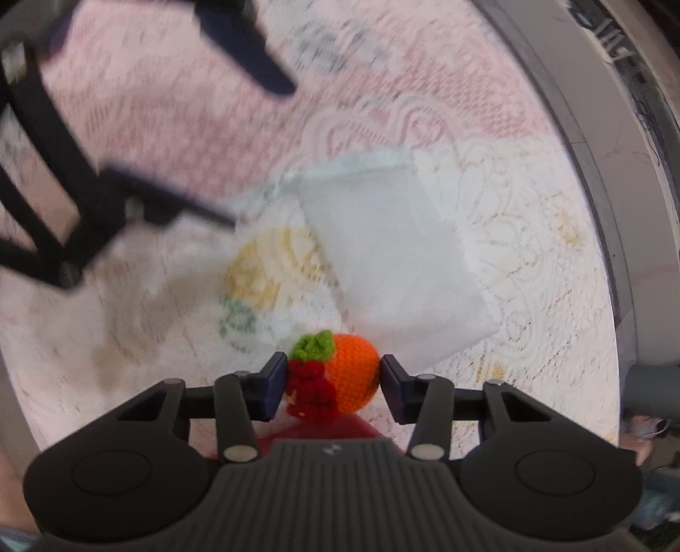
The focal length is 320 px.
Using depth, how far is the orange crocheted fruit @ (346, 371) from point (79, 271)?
The segment joining the orange crocheted fruit @ (346, 371) and point (79, 271) has a length of 0.113 m.
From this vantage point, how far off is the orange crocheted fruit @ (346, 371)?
In camera coordinates, the orange crocheted fruit @ (346, 371) has a depth of 0.136 m.
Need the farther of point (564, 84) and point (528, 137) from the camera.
Of point (564, 84) and point (528, 137), the more distant from the viewpoint is point (564, 84).
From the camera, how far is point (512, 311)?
Point (512, 311) has a depth from the camera of 0.221 m.
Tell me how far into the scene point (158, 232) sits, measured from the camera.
Seen from the camera, point (158, 232) lies at a depth of 0.156 m.
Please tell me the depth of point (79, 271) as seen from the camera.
Point (79, 271) sits 0.078 m from the camera.
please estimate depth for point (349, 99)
Point (349, 99) lies at roughly 0.196 m from the camera.
